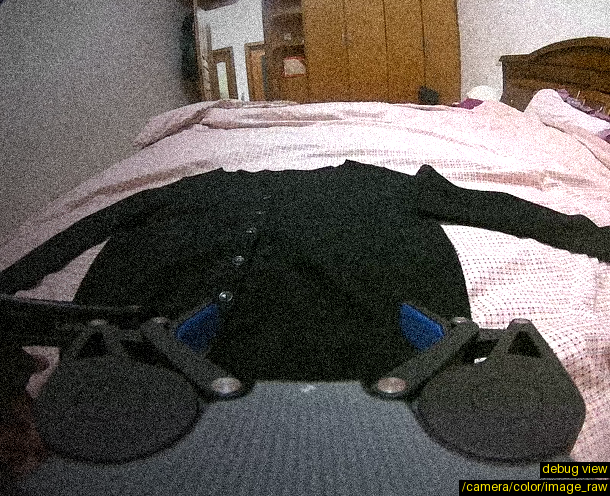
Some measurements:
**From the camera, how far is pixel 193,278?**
251 mm

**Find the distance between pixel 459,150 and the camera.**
598 mm

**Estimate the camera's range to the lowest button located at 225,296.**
229 mm

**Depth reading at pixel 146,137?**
1054 mm

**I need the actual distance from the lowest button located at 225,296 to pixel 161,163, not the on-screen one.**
625 mm

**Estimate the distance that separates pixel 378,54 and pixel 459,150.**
2496 mm

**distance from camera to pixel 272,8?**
2490 mm

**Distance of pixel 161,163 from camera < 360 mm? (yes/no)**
no

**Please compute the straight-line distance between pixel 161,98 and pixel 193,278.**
2925 mm

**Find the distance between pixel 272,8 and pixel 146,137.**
2663 mm

